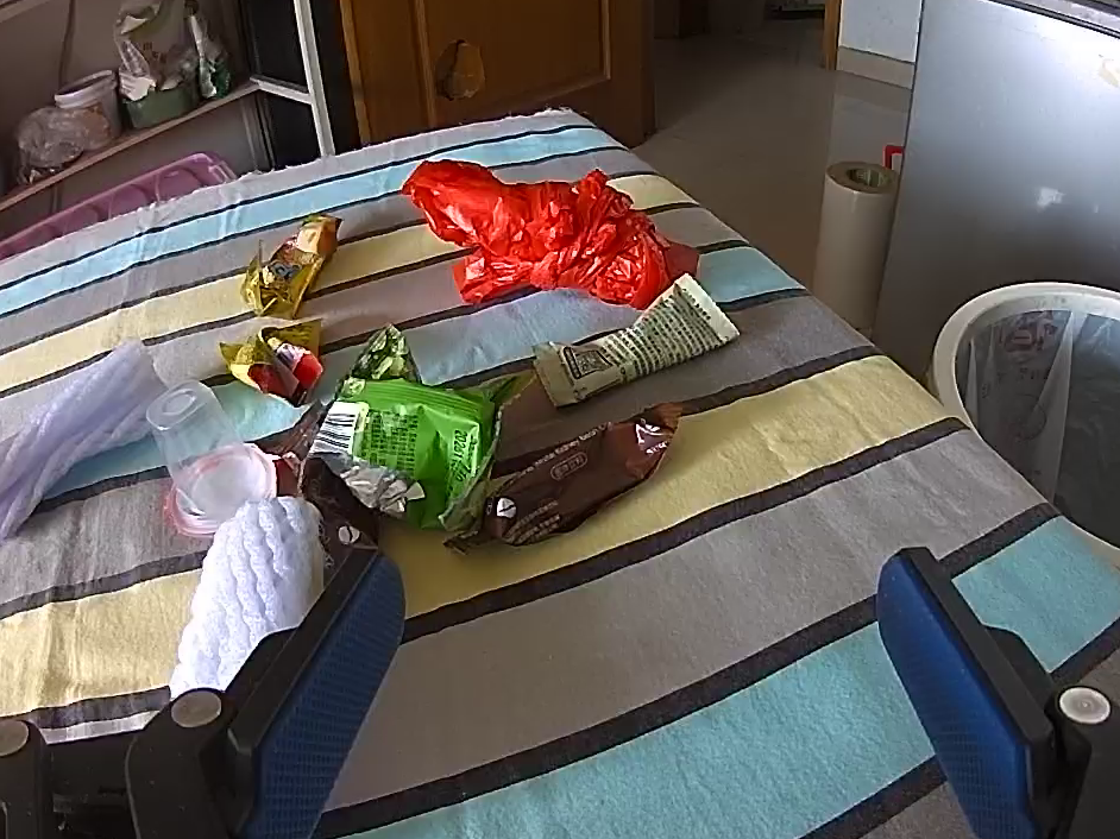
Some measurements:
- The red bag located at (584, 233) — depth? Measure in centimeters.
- 29.4 cm
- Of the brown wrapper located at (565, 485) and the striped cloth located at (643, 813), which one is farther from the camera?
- The brown wrapper
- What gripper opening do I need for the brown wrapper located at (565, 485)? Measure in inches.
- 0.9 in
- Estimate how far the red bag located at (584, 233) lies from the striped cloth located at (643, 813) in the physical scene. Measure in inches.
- 8.5 in
